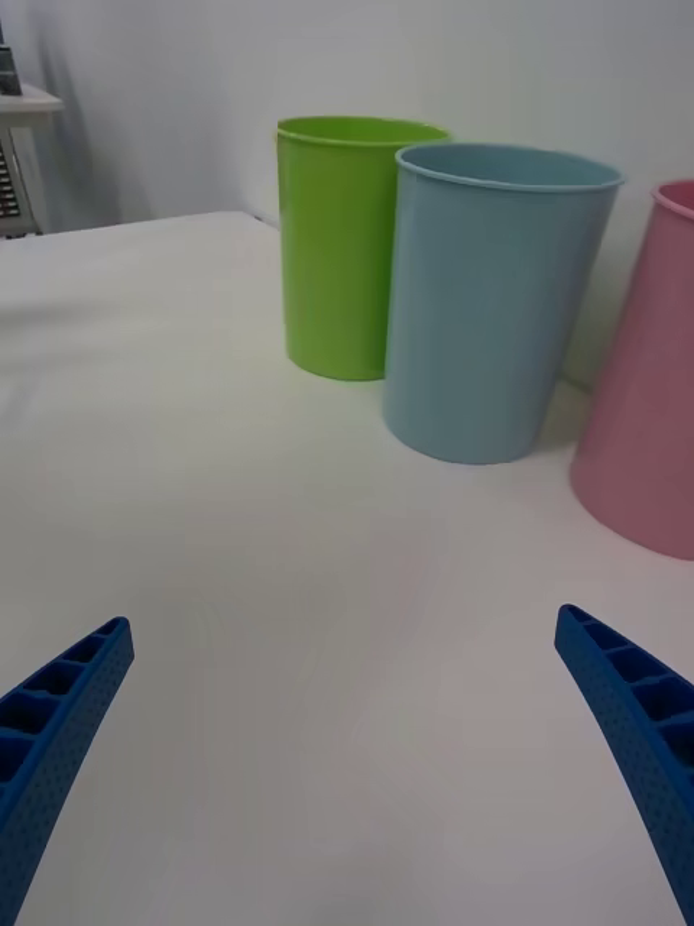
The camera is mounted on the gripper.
How long is the light blue bin seen at x=490, y=275 in reality?

Roughly 264 mm.

How far is it from the light blue bin seen at x=490, y=275 over to the pink bin seen at x=635, y=460?

Roughly 163 mm in a straight line.

Please work out how wide the light blue bin seen at x=490, y=275 is.

About 141 mm, judging by the image.

